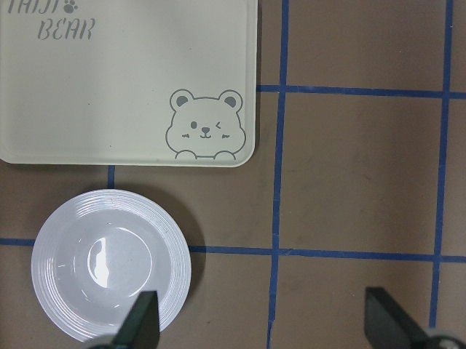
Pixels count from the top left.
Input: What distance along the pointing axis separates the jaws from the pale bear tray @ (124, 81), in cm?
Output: 34.3
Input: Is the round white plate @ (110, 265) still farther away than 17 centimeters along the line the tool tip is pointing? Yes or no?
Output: Yes.
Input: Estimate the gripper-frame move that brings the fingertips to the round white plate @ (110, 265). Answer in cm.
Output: left: 19.6; down: 10.6; forward: 32.8
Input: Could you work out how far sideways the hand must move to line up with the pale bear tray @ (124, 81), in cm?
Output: left: 17.3
